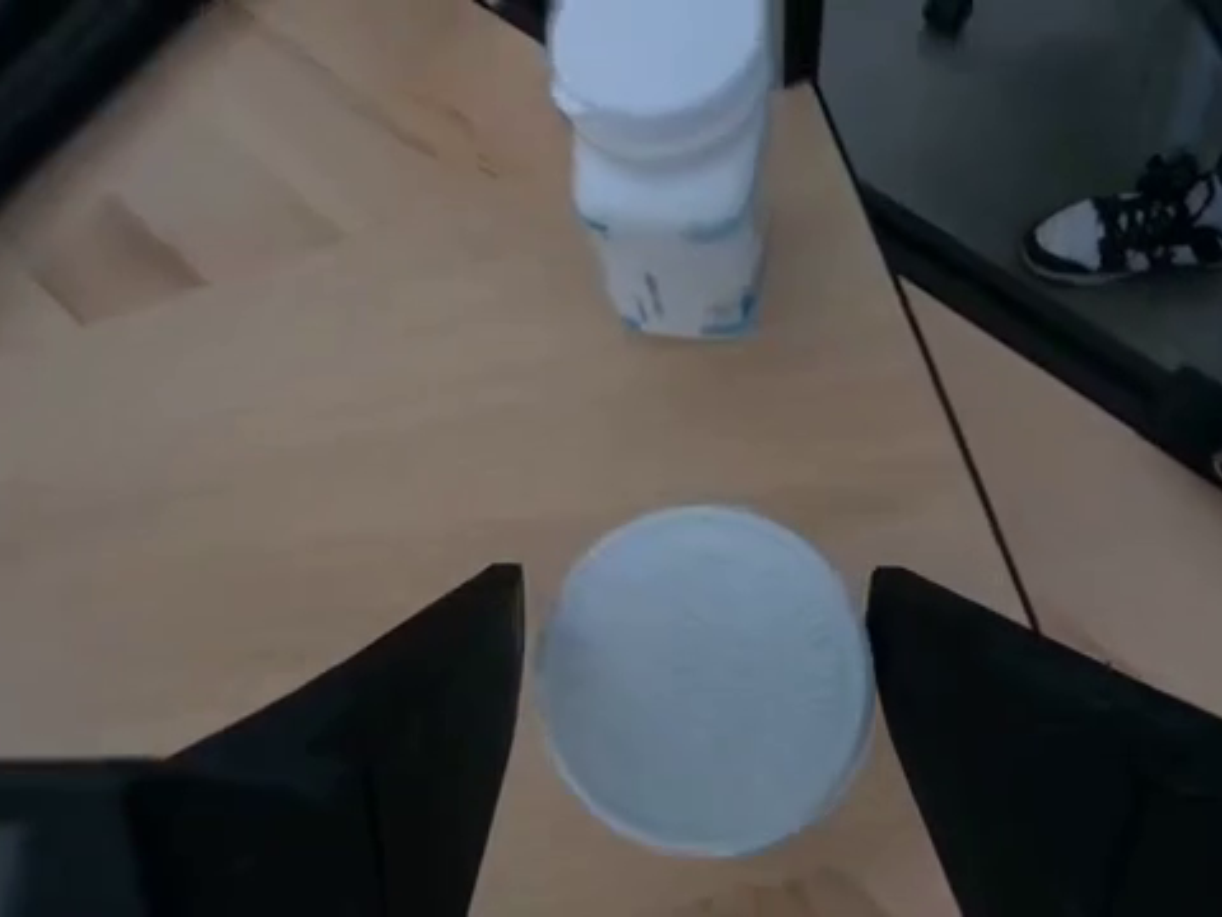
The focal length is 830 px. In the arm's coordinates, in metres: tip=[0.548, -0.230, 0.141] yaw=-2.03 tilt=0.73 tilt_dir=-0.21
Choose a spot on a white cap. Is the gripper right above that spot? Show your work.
White cap: at (706, 668)
Going straight down, the gripper lands at: (712, 610)
Error right in the picture: about 0.001 m
Error up in the picture: about -0.009 m
Picture right, in the arm's axes = (cos(yaw), sin(yaw)) = (cos(-2.03), sin(-2.03)) = (-0.443, -0.896)
Picture up, in the arm's axes = (-sin(yaw), cos(yaw)) = (0.896, -0.443)
Move = error right * picture right + error up * picture up = 0.001 * (-0.443, -0.896) + (-0.009) * (0.896, -0.443) = (-0.009, 0.003) m
Goal = tip + move = (0.548, -0.230) + (-0.009, 0.003) = (0.539, -0.227) m
Length of the move = sqrt((-0.009)^2 + 0.003^2) = 0.009 m
Lined up (within 0.02 m)? 0.009 < 0.02, so yes
